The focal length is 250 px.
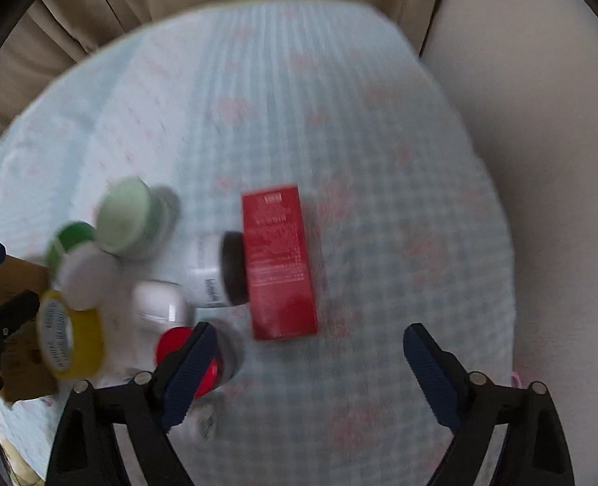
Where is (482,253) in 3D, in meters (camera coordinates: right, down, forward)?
(0.175, 0.008, 0.191)

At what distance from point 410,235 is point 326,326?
103mm

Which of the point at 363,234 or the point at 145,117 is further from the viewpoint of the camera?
the point at 145,117

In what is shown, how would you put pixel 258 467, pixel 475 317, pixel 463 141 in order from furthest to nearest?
1. pixel 463 141
2. pixel 475 317
3. pixel 258 467

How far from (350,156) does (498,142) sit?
0.341 m

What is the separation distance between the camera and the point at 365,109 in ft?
0.774

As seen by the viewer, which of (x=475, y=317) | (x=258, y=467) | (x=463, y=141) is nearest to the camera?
(x=258, y=467)

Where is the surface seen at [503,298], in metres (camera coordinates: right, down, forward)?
(0.201, 0.051, 0.179)

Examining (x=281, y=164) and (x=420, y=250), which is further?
(x=281, y=164)

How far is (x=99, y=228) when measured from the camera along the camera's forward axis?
167 millimetres

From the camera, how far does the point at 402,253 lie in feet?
0.627

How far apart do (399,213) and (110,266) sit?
28.2 cm

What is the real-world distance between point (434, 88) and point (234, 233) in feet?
1.100

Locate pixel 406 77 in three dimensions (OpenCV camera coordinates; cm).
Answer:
(14.3, -23.1, 26.3)

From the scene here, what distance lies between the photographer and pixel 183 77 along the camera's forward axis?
10.33 inches

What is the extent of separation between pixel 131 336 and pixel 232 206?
15.6cm

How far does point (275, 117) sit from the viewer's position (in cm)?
23.3

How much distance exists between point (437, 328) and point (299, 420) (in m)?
0.134

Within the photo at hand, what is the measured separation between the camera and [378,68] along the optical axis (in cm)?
26.3

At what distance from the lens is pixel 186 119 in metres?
0.239

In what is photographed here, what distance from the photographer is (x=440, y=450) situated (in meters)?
0.139

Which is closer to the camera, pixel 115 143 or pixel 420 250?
pixel 420 250

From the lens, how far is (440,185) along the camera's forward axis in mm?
210
